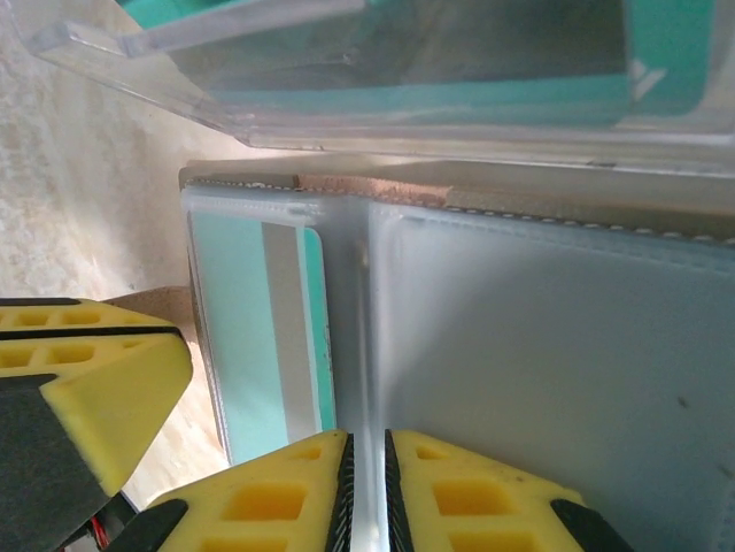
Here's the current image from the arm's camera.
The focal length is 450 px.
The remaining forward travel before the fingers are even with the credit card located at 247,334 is three centimetres.
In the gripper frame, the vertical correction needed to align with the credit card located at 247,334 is one centimetre up.
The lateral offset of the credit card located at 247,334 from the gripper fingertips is three centimetres left.
